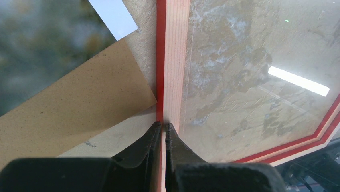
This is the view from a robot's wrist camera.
1. The point at (92,121) or the point at (100,11), which one's closer?
point at (100,11)
2. what depth is the point at (127,13) at
Use mm. Digits only.
110
3. What's the z-distance of the plain brown backing board at (80,104) from the camera (mm)? Digits only.
129
4. Pick the nearer of the point at (232,90) and the point at (149,28).
point at (149,28)
